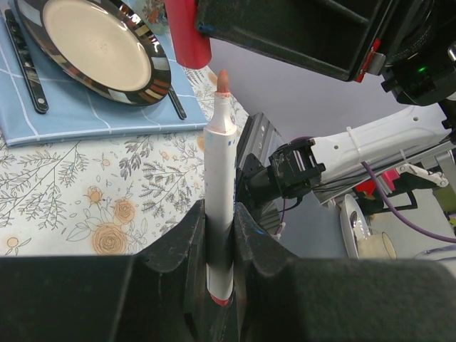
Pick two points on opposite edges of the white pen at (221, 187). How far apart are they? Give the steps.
True size ≈ 1.2 cm
Endpoints: (205, 187), (234, 188)
Apparent size = sqrt((234 - 205)^2 + (188 - 187)^2) = 29 px
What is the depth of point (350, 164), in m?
0.451
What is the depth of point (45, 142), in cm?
29.5
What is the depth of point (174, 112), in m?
0.482
